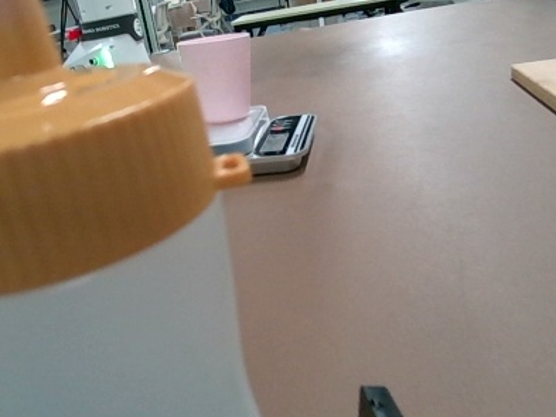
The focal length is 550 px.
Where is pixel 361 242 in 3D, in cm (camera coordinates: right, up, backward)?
(5.4, -2.2, -36.0)

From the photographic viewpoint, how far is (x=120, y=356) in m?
0.075

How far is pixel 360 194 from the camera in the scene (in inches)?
17.04

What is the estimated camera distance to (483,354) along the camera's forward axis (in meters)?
0.247

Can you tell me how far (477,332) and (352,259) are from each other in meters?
0.097

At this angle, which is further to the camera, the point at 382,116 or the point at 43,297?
the point at 382,116

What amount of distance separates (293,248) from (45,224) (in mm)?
309

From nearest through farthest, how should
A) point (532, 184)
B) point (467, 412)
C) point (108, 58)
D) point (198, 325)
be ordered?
point (198, 325) < point (467, 412) < point (532, 184) < point (108, 58)

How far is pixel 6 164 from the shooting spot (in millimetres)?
59

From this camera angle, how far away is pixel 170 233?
7.3 centimetres

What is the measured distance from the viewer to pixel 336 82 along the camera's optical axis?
0.845 m

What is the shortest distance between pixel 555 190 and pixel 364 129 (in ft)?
0.788

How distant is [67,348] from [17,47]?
0.043 metres

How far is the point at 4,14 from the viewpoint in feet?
0.243

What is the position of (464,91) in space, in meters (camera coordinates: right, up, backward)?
(0.226, 0.143, -0.676)

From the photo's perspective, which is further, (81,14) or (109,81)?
(81,14)

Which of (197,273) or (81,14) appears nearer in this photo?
(197,273)

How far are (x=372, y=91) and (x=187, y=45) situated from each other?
0.313 meters

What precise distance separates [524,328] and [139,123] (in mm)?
242

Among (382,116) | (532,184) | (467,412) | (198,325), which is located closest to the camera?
(198,325)

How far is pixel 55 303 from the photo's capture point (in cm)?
6.7

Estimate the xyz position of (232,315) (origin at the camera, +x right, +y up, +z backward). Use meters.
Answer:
(-0.008, -0.019, -0.095)

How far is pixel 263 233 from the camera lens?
15.47 inches
